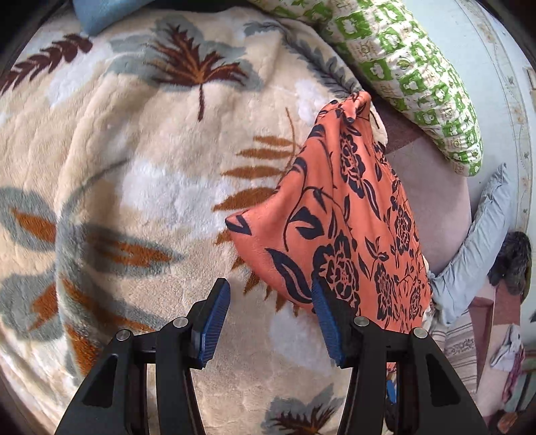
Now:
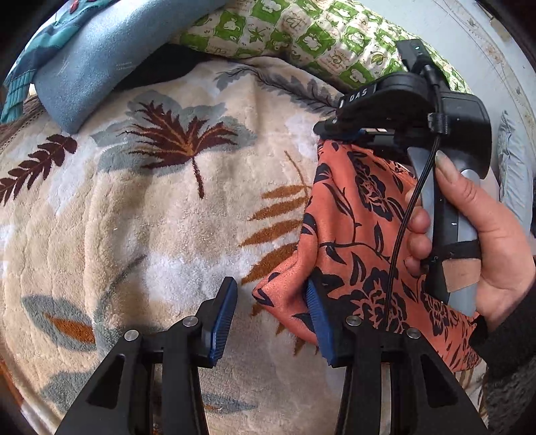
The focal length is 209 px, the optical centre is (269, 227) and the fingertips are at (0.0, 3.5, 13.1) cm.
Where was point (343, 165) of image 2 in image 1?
[336, 134]
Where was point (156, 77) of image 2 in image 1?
[190, 6]
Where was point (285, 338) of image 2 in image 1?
[237, 272]
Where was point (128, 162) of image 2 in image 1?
[140, 70]
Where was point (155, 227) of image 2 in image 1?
[147, 135]
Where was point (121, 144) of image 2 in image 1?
[137, 53]
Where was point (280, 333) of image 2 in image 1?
[234, 266]
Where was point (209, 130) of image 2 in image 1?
[224, 66]
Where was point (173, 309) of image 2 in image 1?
[141, 217]
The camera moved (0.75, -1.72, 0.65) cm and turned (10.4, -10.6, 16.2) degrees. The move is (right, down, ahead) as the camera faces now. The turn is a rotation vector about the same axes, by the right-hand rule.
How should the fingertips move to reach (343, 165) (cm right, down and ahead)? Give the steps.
In image 1: (336, 134)
Lens distortion: too large to triangulate
Estimated depth ≈ 18.2 cm
Right of the camera ≈ 7.0 cm
Down from the camera ≈ -5.9 cm
From the fingertips = (right, down, depth) − fingertips = (7.0, -5.9, 18.2) − (0.0, 3.5, 13.1) = (7.0, -9.4, 5.1) cm
Between the fingers? no
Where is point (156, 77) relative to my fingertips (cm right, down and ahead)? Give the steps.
In image 1: (190, 6)
Lens distortion: too large to triangulate
Estimated depth ≈ 17.6 cm
Right of the camera ≈ -13.8 cm
Down from the camera ≈ -18.5 cm
From the fingertips = (right, down, depth) − fingertips = (-13.8, -18.5, 17.6) − (0.0, 3.5, 13.1) = (-13.8, -22.0, 4.5) cm
Between the fingers? no
